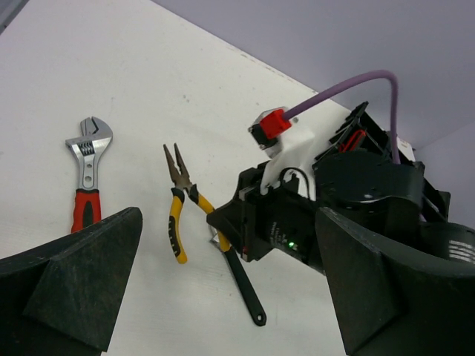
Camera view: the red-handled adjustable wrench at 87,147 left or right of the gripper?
Hmm, left.
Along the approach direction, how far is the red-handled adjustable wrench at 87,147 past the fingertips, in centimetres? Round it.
23 centimetres in the pointing direction.
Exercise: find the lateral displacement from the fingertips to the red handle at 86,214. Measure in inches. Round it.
8 inches left to line up with the red handle at 86,214.
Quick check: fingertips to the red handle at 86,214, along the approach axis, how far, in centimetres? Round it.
Close to 12 centimetres.
